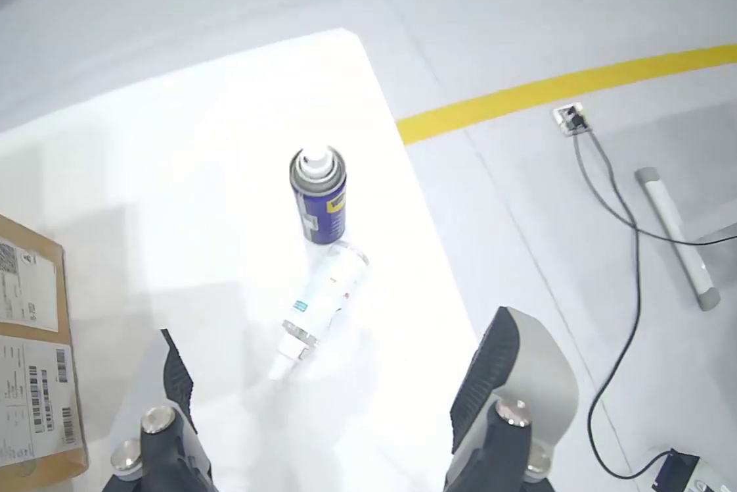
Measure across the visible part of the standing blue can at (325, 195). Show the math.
Actual size ≈ 4.0 cm
Opposite edges: (294, 195), (345, 195)
Size in pixels = 345 - 294 = 51 px
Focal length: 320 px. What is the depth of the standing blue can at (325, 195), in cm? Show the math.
Distance from the camera = focal length * actual size / size in pixels = 320 * 4.0 / 51 = 25.1 cm
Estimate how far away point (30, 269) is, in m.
0.286
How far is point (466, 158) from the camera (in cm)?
101.7
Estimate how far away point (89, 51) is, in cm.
114.1
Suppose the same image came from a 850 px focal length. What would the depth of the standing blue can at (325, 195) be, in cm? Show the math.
Distance from the camera = focal length * actual size / size in pixels = 850 * 4.0 / 51 = 66.7 cm
